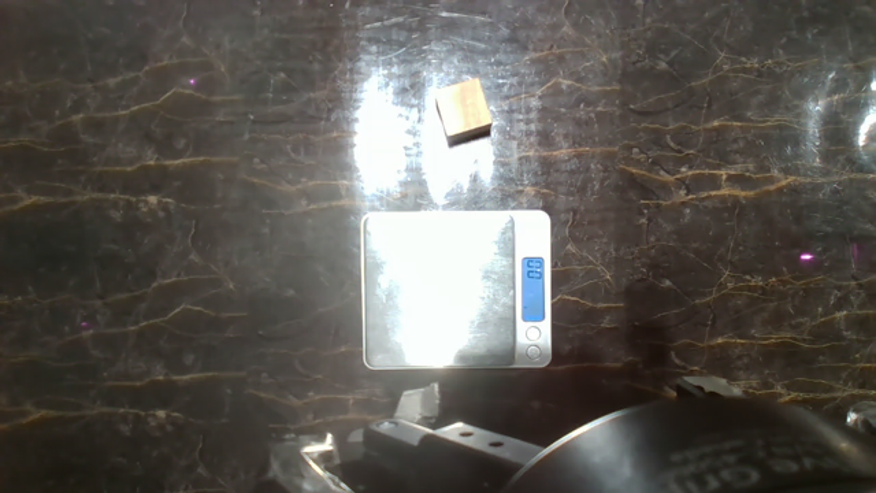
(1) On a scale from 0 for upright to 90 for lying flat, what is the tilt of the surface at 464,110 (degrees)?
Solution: approx. 84°
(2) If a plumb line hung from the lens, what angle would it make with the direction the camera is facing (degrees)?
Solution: approx. 2°
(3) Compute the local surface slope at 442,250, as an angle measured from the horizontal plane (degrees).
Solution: approx. 2°
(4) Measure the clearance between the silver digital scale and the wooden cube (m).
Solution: approx. 0.05 m
